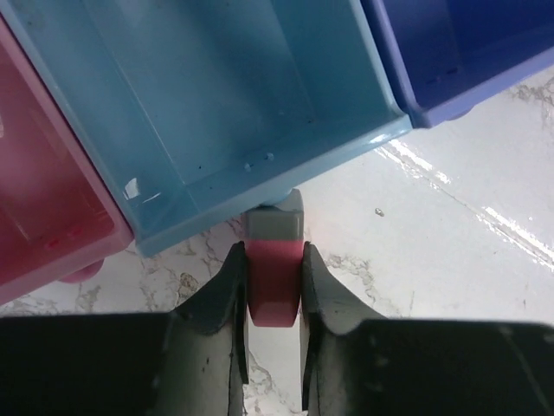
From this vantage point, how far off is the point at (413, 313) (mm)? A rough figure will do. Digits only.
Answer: 188
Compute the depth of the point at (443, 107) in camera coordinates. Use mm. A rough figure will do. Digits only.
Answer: 86
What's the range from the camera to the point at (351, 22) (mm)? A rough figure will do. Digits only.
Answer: 88
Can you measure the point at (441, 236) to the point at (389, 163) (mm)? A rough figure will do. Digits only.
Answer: 51
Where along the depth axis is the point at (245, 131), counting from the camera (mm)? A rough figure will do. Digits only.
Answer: 151
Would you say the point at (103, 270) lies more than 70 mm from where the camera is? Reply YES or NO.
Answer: YES
